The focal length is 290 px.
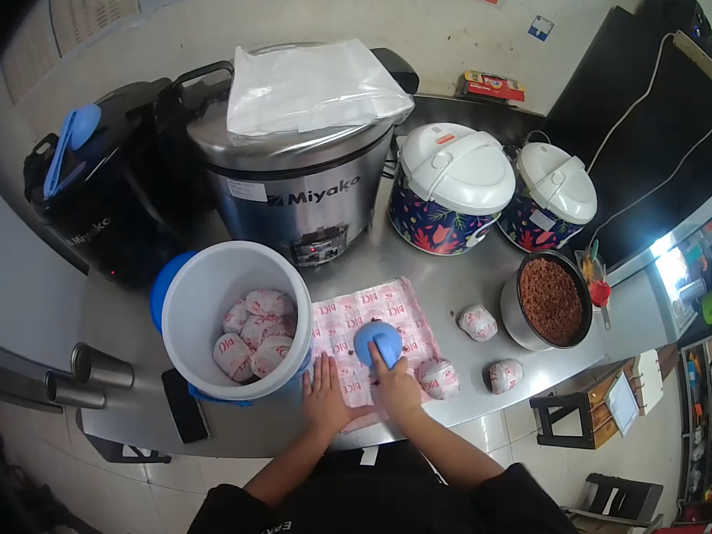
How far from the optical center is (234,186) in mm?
369

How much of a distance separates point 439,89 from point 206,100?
1.943 ft

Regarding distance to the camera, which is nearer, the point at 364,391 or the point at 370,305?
the point at 364,391

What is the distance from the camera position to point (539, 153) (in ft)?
1.81

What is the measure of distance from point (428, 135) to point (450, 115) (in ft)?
1.18

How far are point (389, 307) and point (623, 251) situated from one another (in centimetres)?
73.3

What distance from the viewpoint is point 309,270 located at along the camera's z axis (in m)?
0.64

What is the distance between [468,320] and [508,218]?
29.4 cm

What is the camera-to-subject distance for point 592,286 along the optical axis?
55.1 cm

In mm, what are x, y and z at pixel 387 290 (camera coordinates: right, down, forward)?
(68, 52, 620)

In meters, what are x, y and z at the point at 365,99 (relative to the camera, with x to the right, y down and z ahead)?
(0.008, -0.220, 0.327)

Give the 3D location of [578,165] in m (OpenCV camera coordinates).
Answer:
(0.555, -0.260, 0.522)

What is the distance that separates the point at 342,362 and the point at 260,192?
0.36 meters

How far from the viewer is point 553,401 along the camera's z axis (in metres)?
1.09

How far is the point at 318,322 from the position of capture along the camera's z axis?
1.897 feet

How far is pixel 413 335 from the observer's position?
0.58 m

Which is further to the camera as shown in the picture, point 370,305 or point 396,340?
point 370,305

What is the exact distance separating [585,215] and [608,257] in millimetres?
192

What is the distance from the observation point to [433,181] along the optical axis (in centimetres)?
47.8

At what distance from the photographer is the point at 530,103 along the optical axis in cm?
67.4
